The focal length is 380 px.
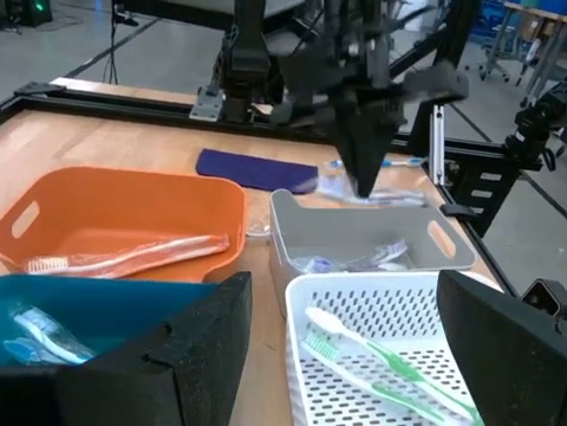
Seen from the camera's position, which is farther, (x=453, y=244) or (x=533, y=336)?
(x=453, y=244)

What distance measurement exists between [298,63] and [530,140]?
0.659 m

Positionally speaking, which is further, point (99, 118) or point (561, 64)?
point (561, 64)

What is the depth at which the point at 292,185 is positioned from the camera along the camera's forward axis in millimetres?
588

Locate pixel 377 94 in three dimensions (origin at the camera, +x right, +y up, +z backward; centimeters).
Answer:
(7.9, 9.9, -31.7)

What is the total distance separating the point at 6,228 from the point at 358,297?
30.0cm

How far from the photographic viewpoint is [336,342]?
30.1 cm

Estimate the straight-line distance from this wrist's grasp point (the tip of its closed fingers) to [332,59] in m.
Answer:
0.223

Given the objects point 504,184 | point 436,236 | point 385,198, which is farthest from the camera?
point 504,184

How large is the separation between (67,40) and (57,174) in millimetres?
4253

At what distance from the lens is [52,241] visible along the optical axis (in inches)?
15.67

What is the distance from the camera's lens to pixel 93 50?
3.721 metres

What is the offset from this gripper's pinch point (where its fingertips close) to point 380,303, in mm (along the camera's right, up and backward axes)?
(66, -56, -211)

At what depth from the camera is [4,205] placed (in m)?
0.466

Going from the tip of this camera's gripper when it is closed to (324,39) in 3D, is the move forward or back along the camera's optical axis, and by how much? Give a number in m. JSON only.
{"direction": "forward", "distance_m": 0.176}

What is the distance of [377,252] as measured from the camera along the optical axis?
47.1cm

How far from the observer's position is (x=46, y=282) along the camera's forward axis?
0.303 m

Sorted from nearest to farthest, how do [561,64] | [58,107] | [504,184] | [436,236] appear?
[436,236], [58,107], [504,184], [561,64]

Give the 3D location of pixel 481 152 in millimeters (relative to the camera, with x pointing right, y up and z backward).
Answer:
(404, 124, -756)

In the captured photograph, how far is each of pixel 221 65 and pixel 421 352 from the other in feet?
1.879

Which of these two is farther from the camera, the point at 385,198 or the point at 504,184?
the point at 504,184

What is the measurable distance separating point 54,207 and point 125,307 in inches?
6.16

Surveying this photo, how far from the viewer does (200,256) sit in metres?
0.424

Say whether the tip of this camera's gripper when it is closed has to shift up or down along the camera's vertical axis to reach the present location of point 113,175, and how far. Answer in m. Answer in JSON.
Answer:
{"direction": "up", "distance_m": 0.059}

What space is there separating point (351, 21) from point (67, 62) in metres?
3.738

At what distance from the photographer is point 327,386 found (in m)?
0.306

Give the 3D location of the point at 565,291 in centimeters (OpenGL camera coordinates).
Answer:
(29.0, -8.1, -37.2)
